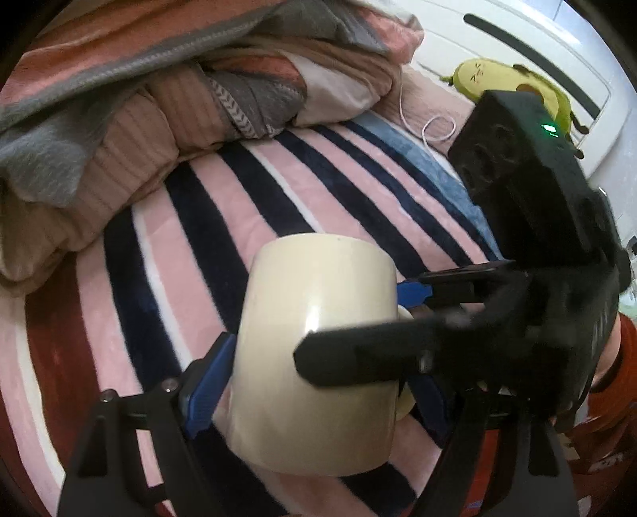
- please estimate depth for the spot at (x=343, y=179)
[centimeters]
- 23.5 cm
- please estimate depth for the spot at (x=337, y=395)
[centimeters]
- 7.9 cm
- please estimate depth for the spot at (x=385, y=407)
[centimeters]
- 8.5 cm
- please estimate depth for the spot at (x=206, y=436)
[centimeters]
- 10.0 cm
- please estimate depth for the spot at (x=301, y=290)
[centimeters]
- 9.5 cm
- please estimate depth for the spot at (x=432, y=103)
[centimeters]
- 32.7 cm
